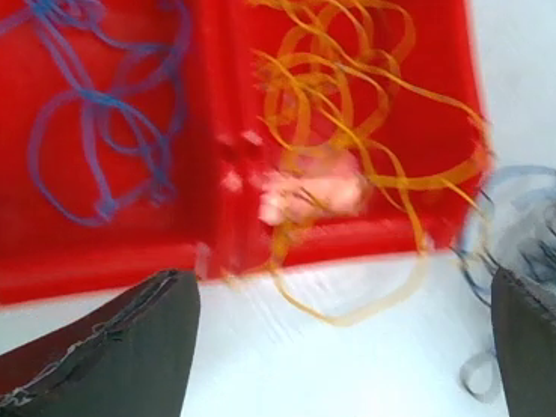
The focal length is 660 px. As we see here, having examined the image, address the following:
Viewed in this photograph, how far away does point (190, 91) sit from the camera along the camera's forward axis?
1.074 ft

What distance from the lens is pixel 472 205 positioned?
0.32 metres

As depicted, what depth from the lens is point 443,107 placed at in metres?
0.34

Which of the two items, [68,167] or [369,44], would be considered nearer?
[68,167]

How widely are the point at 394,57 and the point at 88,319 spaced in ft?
0.97

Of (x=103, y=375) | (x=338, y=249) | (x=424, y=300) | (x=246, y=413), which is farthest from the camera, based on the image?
(x=424, y=300)

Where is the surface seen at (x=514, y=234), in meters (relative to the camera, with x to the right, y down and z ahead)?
(0.149, 0.017, 0.395)

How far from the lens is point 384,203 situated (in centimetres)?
35.3

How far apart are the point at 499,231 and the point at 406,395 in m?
0.12

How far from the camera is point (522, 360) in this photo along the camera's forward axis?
0.387 feet

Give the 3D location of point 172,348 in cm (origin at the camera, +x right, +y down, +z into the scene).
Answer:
(-2.1, 2.8, 13.1)

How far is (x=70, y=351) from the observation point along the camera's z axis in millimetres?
96

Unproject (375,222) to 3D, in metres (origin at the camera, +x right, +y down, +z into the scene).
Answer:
(0.051, 0.007, 0.331)

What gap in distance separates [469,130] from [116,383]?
25.9 centimetres

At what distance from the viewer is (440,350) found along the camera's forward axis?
0.38 m

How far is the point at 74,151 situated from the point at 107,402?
0.864 feet

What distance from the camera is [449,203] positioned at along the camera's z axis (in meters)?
0.33

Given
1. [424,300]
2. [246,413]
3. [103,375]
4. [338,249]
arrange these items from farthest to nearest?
[424,300] > [246,413] > [338,249] > [103,375]

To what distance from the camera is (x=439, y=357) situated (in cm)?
37.8

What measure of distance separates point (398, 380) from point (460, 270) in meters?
0.08

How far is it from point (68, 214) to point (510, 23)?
29.2 cm

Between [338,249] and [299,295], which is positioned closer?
[338,249]

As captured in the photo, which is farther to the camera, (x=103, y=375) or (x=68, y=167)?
(x=68, y=167)
